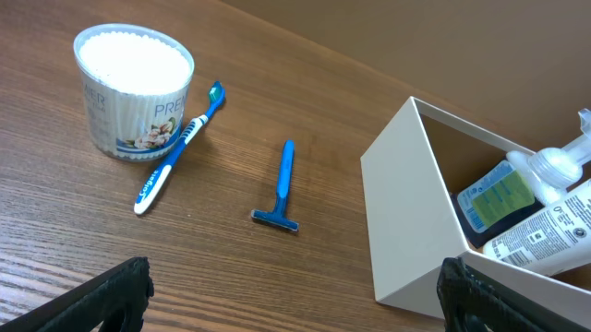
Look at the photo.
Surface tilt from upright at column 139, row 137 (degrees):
1
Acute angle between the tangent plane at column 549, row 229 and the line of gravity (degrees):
3
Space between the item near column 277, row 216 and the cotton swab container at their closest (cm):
8.8
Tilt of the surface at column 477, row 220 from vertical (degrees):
1
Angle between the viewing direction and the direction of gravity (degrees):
48
